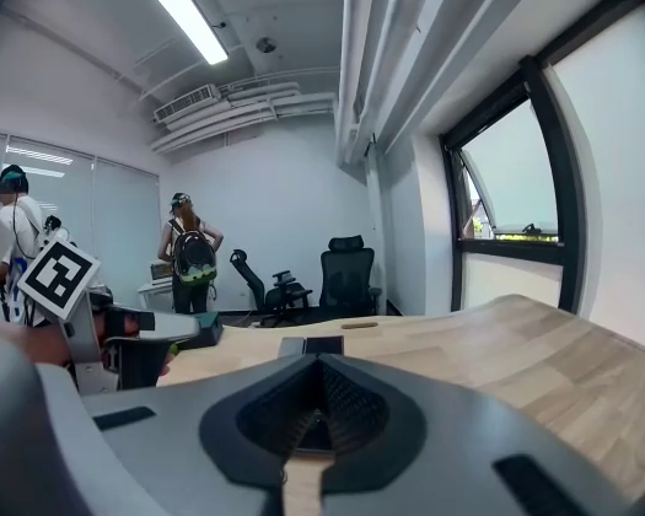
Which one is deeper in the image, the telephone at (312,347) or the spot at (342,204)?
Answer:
The spot at (342,204)
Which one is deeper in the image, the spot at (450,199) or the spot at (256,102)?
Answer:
The spot at (256,102)
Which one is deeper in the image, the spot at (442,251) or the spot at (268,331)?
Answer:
The spot at (442,251)
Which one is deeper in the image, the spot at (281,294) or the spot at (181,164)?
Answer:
The spot at (181,164)
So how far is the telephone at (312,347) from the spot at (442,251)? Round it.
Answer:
About 1.4 meters
